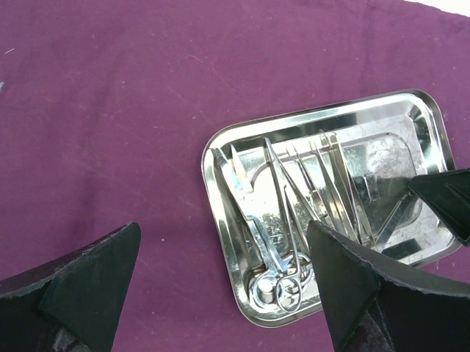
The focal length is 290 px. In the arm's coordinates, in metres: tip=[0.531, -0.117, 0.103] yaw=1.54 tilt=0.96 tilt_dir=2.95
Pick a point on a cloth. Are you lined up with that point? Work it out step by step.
Cloth: pixel (120, 88)
Spot straight below the gripper: (205, 219)
Error right in the picture: about -0.067 m
Error up in the picture: about 0.101 m
Picture right, in the arm's axes = (cos(yaw), sin(yaw)) = (cos(1.54), sin(1.54)) = (0.031, 1.000)
Picture up, in the arm's axes = (-sin(yaw), cos(yaw)) = (-1.000, 0.031)
Move = error right * picture right + error up * picture up = -0.067 * (0.031, 1.000) + 0.101 * (-1.000, 0.031) = (-0.103, -0.064) m
Target = tip + move = (0.531, -0.117) + (-0.103, -0.064) = (0.428, -0.181) m
Length of the move = sqrt((-0.103)^2 + (-0.064)^2) = 0.121 m
Lined up (within 0.02 m)? 0.121 >= 0.02, so no
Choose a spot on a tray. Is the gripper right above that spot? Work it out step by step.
Tray: pixel (391, 135)
Spot straight below the gripper: (205, 219)
Error right in the picture: about 0.180 m
Error up in the picture: about 0.080 m
Picture right, in the arm's axes = (cos(yaw), sin(yaw)) = (cos(1.54), sin(1.54)) = (0.031, 1.000)
Picture up, in the arm's axes = (-sin(yaw), cos(yaw)) = (-1.000, 0.031)
Move = error right * picture right + error up * picture up = 0.180 * (0.031, 1.000) + 0.080 * (-1.000, 0.031) = (-0.074, 0.182) m
Target = tip + move = (0.531, -0.117) + (-0.074, 0.182) = (0.457, 0.065) m
Length of the move = sqrt((-0.074)^2 + 0.182^2) = 0.196 m
Lined up (within 0.02 m)? 0.196 >= 0.02, so no
